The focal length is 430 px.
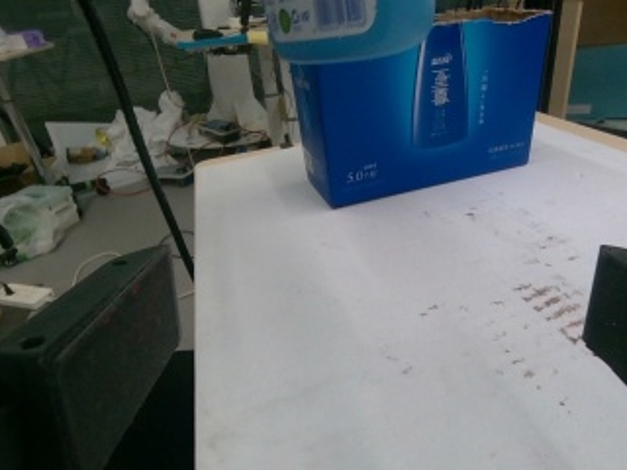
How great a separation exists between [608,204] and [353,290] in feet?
0.871

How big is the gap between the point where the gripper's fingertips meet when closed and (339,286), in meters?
0.222

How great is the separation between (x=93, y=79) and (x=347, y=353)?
3440 mm

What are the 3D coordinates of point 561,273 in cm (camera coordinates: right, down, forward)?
(18.6, 2.9, 30.7)

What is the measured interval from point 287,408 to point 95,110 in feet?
11.426

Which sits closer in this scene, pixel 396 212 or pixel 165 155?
pixel 396 212

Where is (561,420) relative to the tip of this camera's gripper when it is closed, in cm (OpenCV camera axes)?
(11.0, 8.8, 9.6)

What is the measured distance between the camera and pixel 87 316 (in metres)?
0.063

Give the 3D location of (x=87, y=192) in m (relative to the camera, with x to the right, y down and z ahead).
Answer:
(-1.337, -0.250, 2.610)

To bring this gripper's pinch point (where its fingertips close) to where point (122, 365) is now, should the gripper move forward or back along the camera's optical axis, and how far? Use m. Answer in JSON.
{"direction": "back", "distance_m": 0.042}

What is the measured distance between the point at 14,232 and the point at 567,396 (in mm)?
2269

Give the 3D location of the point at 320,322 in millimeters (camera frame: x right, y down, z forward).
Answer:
(6, 61, 299)

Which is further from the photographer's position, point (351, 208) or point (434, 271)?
point (351, 208)

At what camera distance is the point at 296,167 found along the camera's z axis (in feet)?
1.900

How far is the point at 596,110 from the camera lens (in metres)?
2.471

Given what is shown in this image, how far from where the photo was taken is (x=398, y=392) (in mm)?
237

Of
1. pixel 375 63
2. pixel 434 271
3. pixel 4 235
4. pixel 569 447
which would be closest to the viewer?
pixel 569 447

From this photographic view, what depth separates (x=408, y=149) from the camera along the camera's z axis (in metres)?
0.437

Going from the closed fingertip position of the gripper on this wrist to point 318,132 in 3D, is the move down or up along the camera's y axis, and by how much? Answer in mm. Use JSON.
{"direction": "up", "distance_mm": 107}

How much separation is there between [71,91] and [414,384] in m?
3.540

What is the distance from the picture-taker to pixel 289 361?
270 mm

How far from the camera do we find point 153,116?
2978 millimetres

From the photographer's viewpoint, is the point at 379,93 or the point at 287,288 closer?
the point at 287,288

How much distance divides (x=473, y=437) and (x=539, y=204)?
274mm

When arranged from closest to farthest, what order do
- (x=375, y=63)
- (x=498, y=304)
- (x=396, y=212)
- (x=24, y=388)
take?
(x=24, y=388), (x=498, y=304), (x=375, y=63), (x=396, y=212)

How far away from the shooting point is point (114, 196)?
252.0 centimetres

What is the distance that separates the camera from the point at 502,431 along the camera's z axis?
0.207m
